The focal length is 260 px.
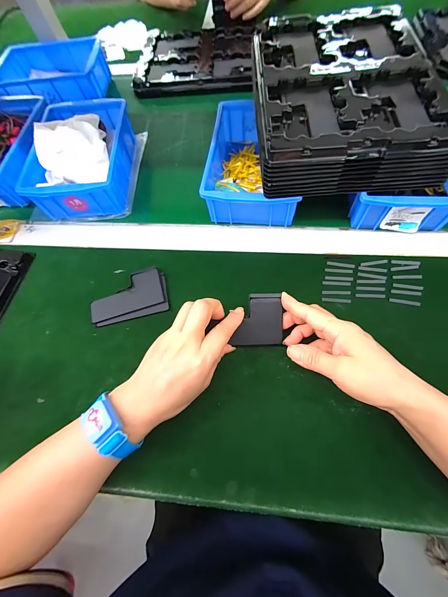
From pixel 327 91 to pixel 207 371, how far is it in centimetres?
35.7

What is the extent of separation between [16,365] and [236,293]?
28.9 cm

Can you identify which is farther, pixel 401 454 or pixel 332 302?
pixel 332 302

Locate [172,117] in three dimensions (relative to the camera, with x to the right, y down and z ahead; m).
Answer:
(-0.099, -0.351, 0.519)

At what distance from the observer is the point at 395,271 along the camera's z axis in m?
0.324

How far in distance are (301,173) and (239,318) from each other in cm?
18.4

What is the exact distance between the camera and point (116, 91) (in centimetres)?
59.7

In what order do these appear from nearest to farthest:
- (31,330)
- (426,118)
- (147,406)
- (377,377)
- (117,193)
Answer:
(377,377)
(147,406)
(426,118)
(31,330)
(117,193)

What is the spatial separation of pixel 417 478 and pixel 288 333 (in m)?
0.184

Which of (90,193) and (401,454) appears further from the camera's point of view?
(90,193)

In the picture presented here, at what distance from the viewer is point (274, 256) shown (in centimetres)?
37.0

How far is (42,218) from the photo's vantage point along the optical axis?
438 millimetres

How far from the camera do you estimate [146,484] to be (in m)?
0.261

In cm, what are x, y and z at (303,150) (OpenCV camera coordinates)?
(8.5, -15.4, 27.0)

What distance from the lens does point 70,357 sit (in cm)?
32.8

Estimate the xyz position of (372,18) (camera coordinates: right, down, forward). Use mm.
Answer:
(217, -403, 374)

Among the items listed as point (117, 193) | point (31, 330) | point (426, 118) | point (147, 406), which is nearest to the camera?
point (147, 406)

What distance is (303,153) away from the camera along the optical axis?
0.273 m

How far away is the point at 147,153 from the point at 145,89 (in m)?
0.175

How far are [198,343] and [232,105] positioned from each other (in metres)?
0.390

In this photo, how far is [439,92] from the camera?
28.6 cm

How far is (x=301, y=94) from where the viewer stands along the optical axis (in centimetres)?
31.6

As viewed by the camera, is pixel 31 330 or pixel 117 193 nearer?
pixel 31 330
